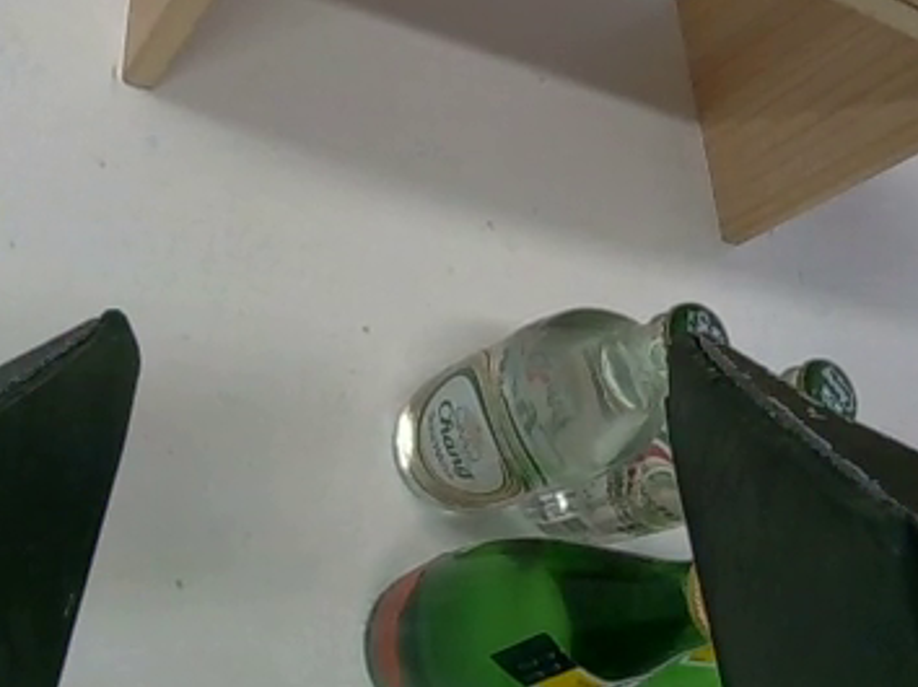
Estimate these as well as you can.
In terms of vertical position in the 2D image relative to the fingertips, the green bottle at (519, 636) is further down.
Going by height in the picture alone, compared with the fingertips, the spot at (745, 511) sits lower.
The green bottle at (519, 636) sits 22.1 cm from the gripper's fingertips.
